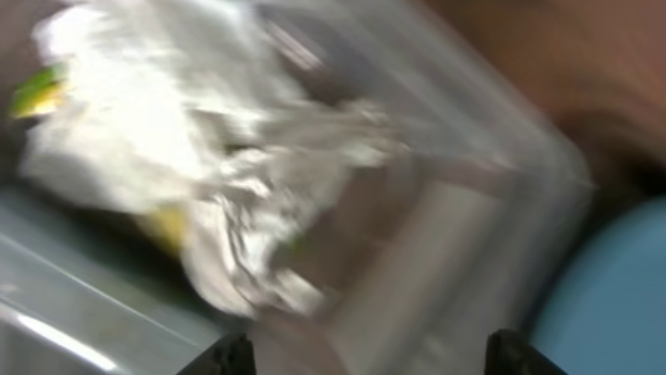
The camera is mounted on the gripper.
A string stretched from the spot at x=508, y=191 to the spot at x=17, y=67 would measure 240 millimeters.
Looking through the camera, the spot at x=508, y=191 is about 261 millimeters away.
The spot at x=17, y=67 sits 210 millimeters from the camera.
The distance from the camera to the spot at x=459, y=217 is 257 millimeters.
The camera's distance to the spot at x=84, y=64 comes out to 184 millimeters.
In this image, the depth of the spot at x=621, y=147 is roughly 273 millimeters.
